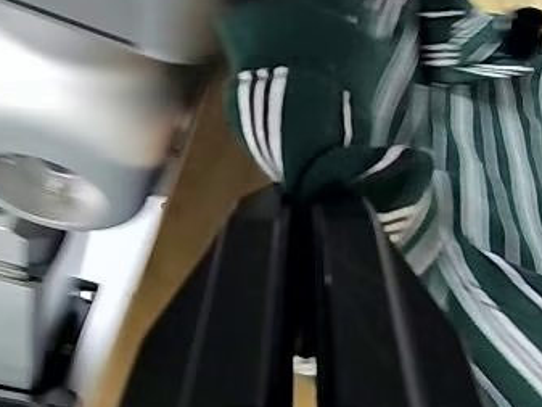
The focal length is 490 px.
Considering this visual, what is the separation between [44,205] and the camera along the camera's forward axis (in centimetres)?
22.4

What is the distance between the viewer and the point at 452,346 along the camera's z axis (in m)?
0.06

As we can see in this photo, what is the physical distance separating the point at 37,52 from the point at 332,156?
123mm

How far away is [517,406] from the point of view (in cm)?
18.6

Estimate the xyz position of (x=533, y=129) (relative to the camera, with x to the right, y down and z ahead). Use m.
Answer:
(0.149, -0.043, 0.280)

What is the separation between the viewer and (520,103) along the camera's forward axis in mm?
288

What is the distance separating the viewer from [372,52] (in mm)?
108

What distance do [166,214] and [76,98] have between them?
0.175 feet

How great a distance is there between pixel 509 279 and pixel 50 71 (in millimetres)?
202

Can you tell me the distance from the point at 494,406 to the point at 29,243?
8.63 inches

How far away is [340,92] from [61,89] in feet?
0.37

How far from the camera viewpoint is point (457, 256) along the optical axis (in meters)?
0.22

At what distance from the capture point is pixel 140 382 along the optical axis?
0.06m

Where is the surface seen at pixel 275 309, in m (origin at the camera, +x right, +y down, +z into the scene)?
(0.001, 0.014, 0.065)

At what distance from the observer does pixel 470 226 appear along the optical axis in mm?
229

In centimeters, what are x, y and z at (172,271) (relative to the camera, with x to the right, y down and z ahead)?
(-3.0, 2.1, 15.1)

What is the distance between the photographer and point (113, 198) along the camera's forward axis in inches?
8.14
